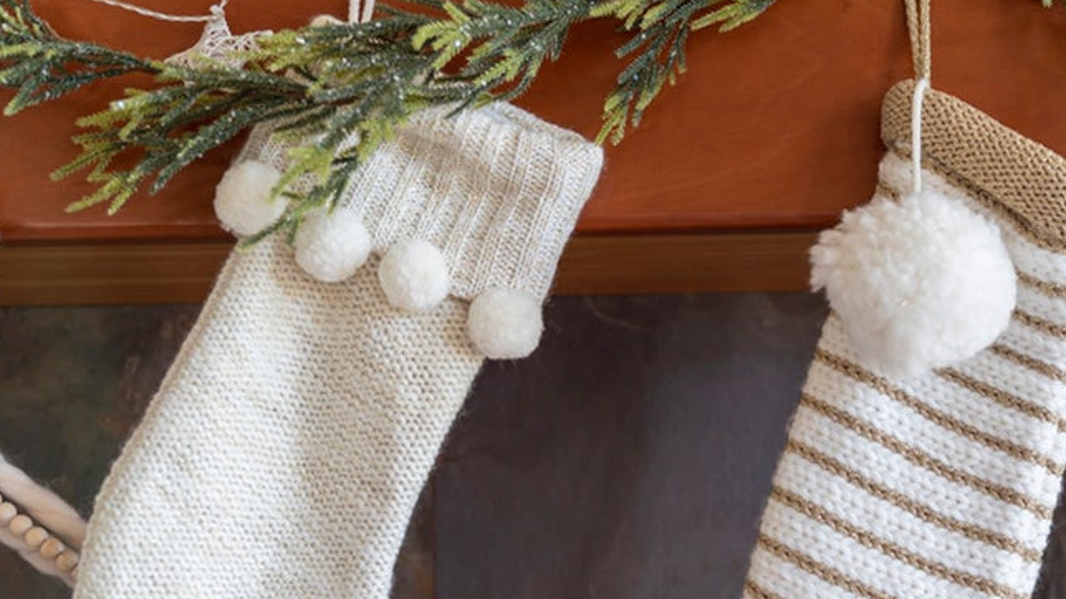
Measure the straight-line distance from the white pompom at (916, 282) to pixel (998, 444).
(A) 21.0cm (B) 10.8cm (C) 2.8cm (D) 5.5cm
B
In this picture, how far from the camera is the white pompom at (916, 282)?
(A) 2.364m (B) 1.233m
B
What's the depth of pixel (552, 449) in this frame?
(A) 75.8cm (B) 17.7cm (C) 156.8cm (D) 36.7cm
C
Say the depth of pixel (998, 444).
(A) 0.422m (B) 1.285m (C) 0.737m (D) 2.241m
B
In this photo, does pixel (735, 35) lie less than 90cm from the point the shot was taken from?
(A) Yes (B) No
B
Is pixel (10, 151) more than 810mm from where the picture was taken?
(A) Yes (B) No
A
